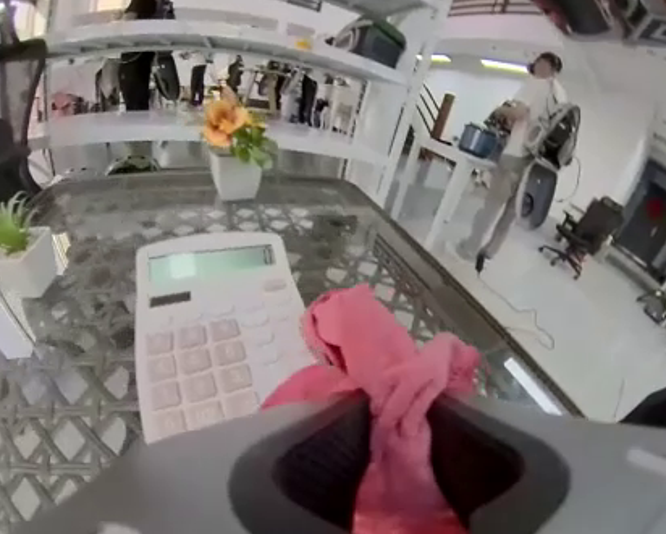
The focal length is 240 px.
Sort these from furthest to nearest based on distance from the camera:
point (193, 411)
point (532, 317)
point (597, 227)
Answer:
1. point (597, 227)
2. point (532, 317)
3. point (193, 411)

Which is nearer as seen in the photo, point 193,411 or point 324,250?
point 193,411

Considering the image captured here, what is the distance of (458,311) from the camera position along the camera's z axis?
10.02 inches

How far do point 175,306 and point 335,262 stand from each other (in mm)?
183

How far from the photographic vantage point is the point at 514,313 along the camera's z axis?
1386mm

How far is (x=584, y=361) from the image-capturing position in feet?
3.46

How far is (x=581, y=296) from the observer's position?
1728mm

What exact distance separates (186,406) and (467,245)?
72.72 inches

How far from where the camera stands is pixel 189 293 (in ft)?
0.56

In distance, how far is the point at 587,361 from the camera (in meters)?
1.06

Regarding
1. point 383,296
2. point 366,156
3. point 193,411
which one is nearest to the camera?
point 193,411

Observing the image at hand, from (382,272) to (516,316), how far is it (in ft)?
5.38

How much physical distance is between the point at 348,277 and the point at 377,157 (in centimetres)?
113.8

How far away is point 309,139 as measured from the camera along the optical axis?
3.765 ft

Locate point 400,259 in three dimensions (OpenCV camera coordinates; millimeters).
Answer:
(92, -10, 326)

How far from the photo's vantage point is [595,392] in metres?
0.86

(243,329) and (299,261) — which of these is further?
(299,261)

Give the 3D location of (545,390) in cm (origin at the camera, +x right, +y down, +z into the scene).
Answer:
(20.4, 12.6, 16.6)

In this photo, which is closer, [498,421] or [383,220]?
[498,421]

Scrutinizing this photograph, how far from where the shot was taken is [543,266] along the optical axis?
2.12m

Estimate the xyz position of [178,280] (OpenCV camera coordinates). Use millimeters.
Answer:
(-115, 10, 173)

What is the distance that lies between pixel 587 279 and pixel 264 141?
12.639 feet

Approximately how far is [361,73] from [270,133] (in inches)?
22.32
